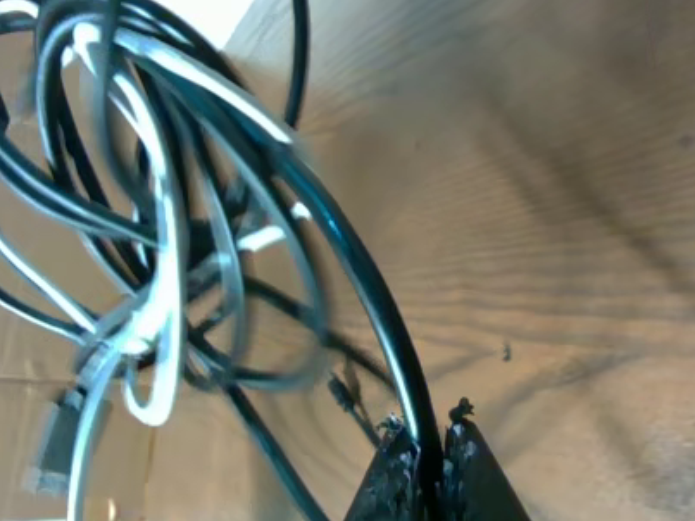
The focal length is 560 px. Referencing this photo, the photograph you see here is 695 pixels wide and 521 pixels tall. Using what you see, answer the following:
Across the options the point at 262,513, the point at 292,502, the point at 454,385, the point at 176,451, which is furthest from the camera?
the point at 176,451

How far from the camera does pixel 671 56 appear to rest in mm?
194

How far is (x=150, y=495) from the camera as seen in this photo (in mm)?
875

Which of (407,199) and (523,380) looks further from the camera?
(407,199)

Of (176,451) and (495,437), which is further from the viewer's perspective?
(176,451)

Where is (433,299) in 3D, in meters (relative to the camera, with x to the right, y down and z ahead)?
(0.048, 0.021, 0.305)

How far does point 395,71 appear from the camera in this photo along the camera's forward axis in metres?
0.396

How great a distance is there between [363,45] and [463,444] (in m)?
0.429

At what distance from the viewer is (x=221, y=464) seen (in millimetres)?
598

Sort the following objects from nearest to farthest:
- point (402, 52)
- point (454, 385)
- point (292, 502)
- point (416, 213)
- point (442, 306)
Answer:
point (454, 385), point (442, 306), point (416, 213), point (402, 52), point (292, 502)

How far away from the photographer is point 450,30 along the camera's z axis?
1.114 ft

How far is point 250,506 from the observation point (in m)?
0.502

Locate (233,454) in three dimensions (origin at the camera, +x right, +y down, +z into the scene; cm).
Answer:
(-10.9, 19.1, 56.4)

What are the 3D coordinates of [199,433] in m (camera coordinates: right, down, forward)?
(-0.175, 0.208, 0.696)

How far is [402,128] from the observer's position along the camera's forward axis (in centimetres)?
37.2

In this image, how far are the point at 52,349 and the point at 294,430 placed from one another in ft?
1.965

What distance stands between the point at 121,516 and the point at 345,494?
27.30 inches

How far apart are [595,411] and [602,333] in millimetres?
29

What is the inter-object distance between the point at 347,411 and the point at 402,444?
0.292 meters

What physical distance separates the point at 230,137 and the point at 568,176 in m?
0.162

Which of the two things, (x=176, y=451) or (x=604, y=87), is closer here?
(x=604, y=87)

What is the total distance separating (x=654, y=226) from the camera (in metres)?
0.189

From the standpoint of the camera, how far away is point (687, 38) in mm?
189
